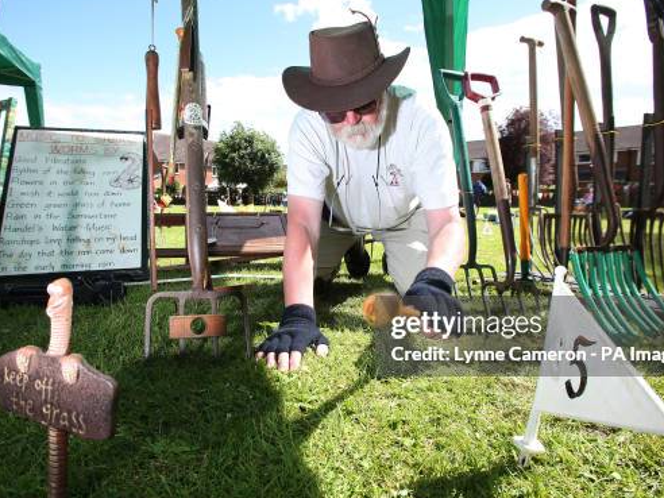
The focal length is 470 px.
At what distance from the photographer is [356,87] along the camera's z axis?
5.16 ft

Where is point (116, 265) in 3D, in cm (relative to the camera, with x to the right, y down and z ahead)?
(-163, 12, 349)

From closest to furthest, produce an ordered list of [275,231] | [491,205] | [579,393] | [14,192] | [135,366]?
[579,393] < [135,366] < [14,192] < [275,231] < [491,205]

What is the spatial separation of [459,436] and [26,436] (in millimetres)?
1365

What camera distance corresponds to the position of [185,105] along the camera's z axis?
2119 mm

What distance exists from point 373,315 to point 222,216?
3739 mm

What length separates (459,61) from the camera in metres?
3.76

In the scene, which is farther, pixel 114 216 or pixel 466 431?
pixel 114 216

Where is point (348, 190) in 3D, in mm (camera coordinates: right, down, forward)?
(84, -301, 2455)

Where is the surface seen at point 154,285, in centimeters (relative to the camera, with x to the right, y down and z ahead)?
(-120, 25, 314)

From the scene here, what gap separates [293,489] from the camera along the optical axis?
1257mm

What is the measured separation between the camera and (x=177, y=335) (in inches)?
77.4

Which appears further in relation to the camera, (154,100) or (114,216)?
(114,216)

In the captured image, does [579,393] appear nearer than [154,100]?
Yes

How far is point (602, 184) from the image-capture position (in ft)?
8.59

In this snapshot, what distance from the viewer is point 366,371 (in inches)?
82.8

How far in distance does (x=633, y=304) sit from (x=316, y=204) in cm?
181

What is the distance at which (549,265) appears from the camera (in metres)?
3.61

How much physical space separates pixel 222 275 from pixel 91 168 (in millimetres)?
1321

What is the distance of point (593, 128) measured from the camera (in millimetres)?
2603

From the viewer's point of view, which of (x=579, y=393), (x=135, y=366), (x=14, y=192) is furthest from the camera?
(x=14, y=192)

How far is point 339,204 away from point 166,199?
1.25 m

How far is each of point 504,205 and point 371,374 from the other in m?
1.50
